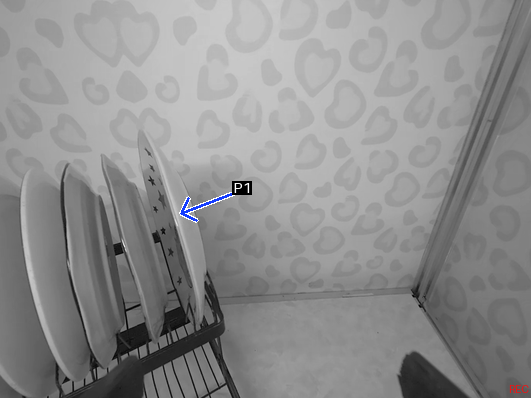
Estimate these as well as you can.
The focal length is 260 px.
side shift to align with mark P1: Left by 7.0 cm.
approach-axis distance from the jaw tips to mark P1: 13.3 cm.
